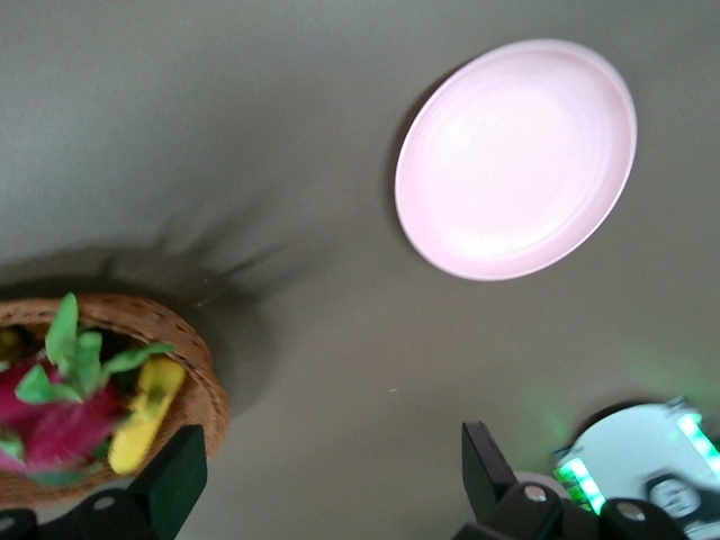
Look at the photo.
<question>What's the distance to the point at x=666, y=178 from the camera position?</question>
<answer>39.5 centimetres from the camera.</answer>
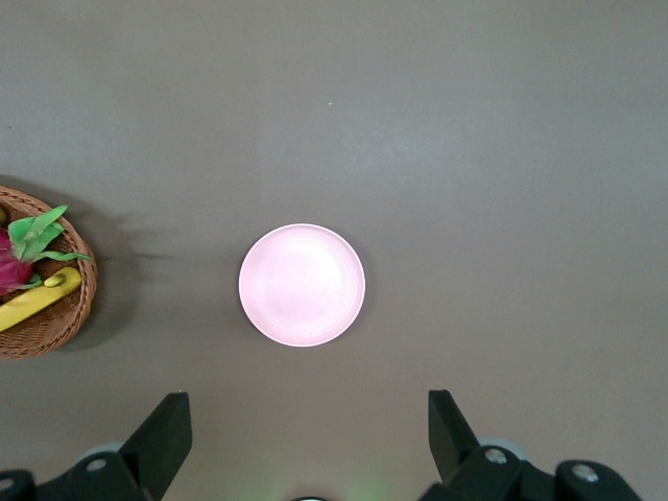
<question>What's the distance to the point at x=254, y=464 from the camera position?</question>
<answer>69.9 centimetres from the camera.</answer>
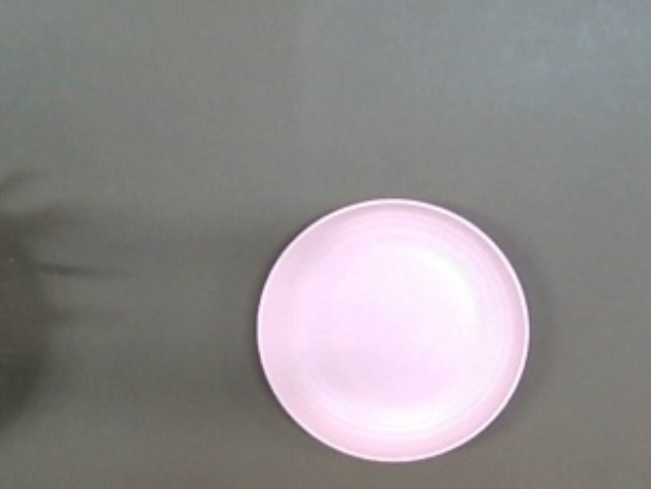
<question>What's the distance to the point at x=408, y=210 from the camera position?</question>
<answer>59.7 centimetres from the camera.</answer>
